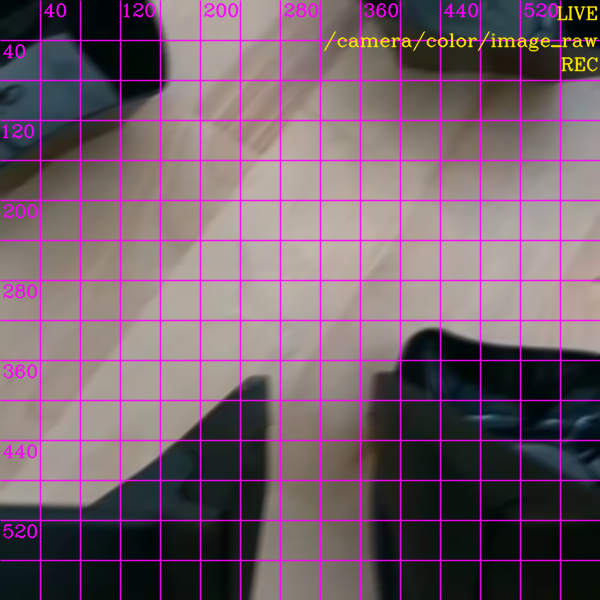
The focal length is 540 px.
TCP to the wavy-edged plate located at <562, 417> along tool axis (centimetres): 1.5
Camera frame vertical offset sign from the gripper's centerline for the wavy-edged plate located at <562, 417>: down
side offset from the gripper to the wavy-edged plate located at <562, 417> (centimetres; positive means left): -6.1
